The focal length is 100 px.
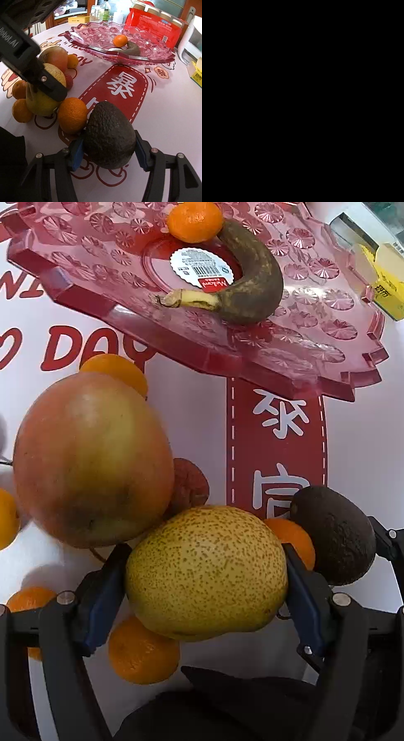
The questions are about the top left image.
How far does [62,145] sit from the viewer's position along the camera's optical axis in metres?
0.116

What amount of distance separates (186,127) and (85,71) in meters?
0.252

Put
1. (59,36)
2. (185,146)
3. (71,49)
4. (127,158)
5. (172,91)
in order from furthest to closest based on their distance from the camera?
1. (59,36)
2. (71,49)
3. (172,91)
4. (185,146)
5. (127,158)

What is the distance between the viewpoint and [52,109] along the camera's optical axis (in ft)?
0.354

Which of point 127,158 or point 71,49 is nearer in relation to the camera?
point 127,158

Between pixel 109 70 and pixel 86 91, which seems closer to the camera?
pixel 86 91

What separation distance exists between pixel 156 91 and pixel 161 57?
94mm

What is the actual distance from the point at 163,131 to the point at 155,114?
3.6cm

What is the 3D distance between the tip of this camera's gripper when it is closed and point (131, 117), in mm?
44

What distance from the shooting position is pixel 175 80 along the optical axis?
0.214 m

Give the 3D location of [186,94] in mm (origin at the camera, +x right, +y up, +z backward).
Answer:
(241, 24, -189)

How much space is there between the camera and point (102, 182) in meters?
0.091

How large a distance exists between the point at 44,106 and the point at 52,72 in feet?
0.134

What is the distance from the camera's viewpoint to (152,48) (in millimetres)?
226

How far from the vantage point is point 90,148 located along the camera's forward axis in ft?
0.252

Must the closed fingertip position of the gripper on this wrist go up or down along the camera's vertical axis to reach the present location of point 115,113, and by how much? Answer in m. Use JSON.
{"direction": "up", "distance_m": 0.033}

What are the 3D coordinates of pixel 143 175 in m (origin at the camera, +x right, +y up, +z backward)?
(0.058, -0.107, -0.095)

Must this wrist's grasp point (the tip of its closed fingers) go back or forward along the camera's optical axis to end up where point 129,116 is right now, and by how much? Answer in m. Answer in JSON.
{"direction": "forward", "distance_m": 0.020}

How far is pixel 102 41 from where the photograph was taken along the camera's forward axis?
0.266m

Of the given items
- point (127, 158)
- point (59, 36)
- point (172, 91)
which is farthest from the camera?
point (59, 36)

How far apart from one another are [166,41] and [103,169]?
55.5 centimetres

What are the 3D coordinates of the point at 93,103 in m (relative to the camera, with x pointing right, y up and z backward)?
(-0.013, -0.005, -0.154)

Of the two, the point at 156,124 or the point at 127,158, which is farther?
the point at 156,124

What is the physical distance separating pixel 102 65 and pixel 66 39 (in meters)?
0.236

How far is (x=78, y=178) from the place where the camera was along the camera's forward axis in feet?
0.304

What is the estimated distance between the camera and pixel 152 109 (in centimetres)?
15.5

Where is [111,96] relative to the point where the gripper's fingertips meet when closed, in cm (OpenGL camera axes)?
(0.6, 5.3, -3.8)
